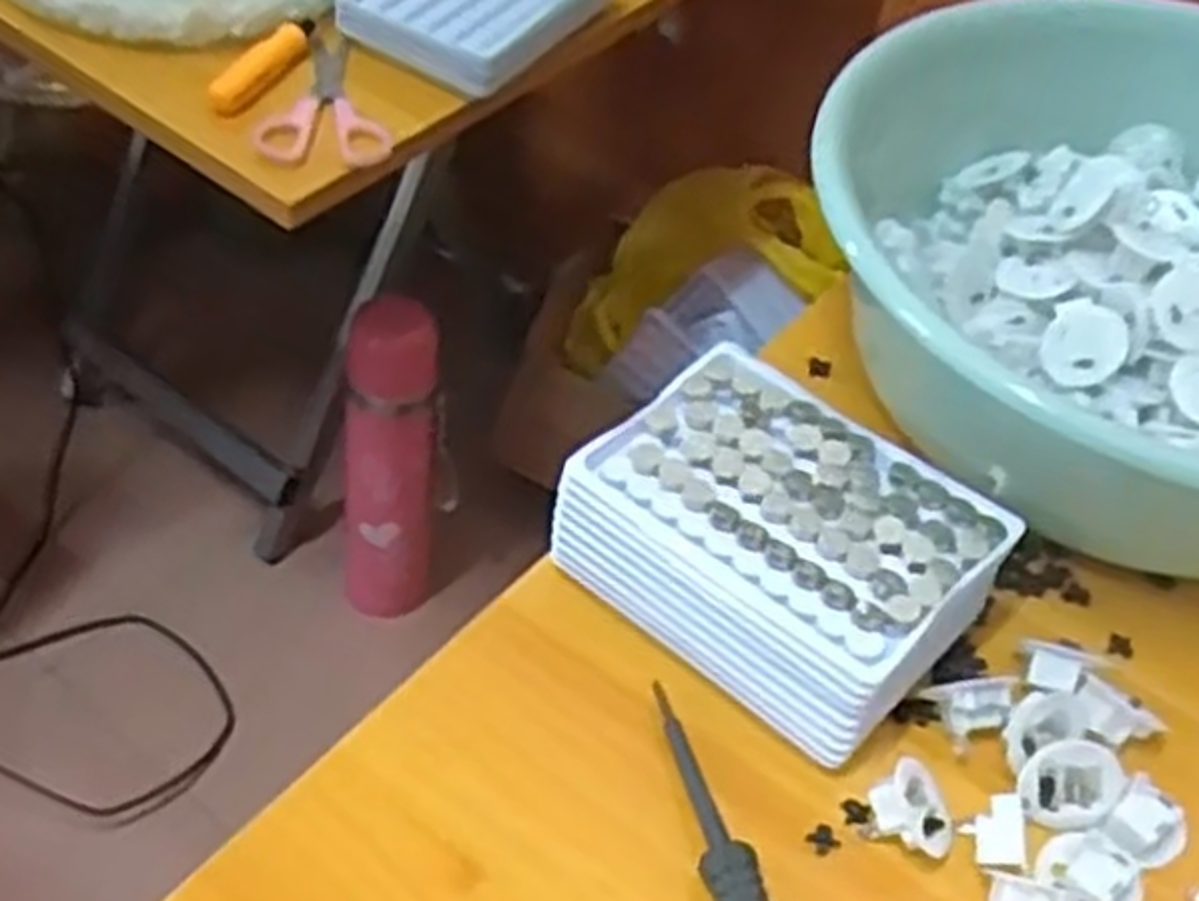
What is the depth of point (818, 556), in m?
0.452
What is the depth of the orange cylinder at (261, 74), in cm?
66.5
